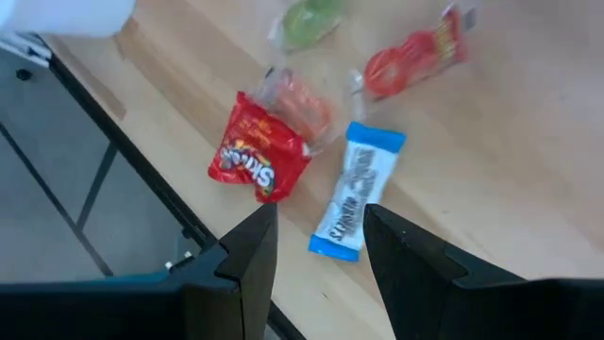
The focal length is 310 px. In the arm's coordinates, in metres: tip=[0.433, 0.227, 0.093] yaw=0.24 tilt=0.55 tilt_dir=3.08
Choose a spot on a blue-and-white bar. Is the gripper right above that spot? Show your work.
Blue-and-white bar: pixel (356, 189)
Where the gripper would land: (388, 176)
Gap right in the image: about -0.018 m
Gap up in the image: about -0.010 m
Image right, in the arm's axes = (cos(yaw), sin(yaw)) = (cos(0.24), sin(0.24)) = (0.971, 0.238)
Image up, in the arm's axes = (-sin(yaw), cos(yaw)) = (-0.238, 0.971)
Move = gap right * image right + gap up * image up = -0.018 * (0.971, 0.238) + (-0.010) * (-0.238, 0.971) = (-0.015, -0.014) m
Target = tip + move = (0.433, 0.227) + (-0.015, -0.014) = (0.418, 0.213) m
Length of the move = sqrt((-0.015)^2 + (-0.014)^2) = 0.021 m
Lined up (within 0.02 m)? 0.021 >= 0.02, so no
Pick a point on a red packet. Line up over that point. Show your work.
Red packet: pixel (259, 158)
Where the gripper would land: (388, 176)
Gap right in the image: about -0.086 m
Gap up in the image: about 0.003 m
Image right, in the arm's axes = (cos(yaw), sin(yaw)) = (cos(0.24), sin(0.24)) = (0.971, 0.238)
Image up, in the arm's axes = (-sin(yaw), cos(yaw)) = (-0.238, 0.971)
Move = gap right * image right + gap up * image up = -0.086 * (0.971, 0.238) + 0.003 * (-0.238, 0.971) = (-0.084, -0.018) m
Target = tip + move = (0.433, 0.227) + (-0.084, -0.018) = (0.349, 0.209) m
Length of the move = sqrt((-0.084)^2 + (-0.018)^2) = 0.086 m
Lined up already (within 0.02 m)? 0.086 >= 0.02, so no
